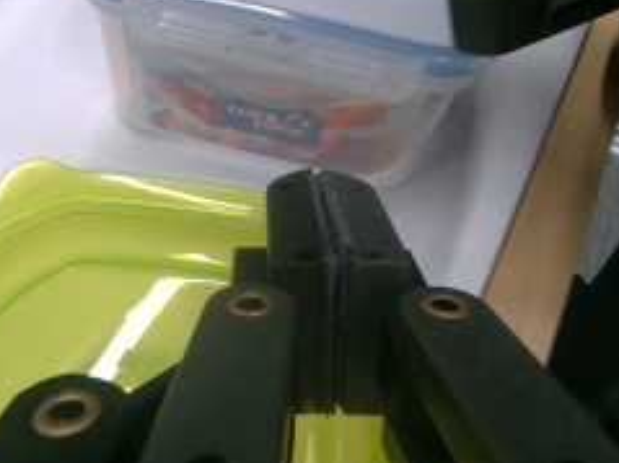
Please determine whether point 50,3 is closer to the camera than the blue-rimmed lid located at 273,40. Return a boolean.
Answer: false
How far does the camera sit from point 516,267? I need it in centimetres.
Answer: 21 centimetres or so.
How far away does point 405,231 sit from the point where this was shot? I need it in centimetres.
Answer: Approximately 21 centimetres.
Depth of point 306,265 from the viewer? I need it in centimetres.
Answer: I'd estimate 9 centimetres.
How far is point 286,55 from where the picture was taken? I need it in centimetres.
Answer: I'd say 15 centimetres.
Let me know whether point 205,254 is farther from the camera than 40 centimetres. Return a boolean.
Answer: false
